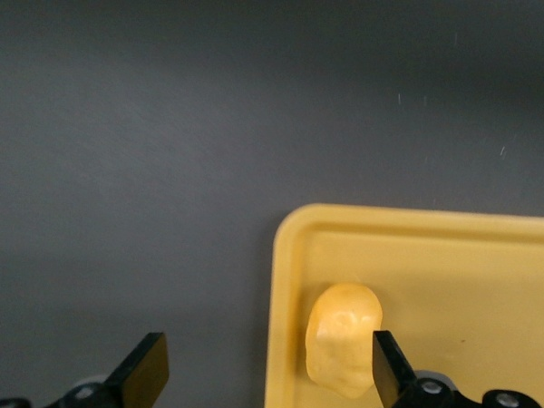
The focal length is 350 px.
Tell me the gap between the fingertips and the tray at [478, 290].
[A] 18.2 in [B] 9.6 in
B
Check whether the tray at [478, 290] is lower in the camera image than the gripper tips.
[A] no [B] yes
A
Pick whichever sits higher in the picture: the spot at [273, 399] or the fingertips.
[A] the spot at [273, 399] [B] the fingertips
B
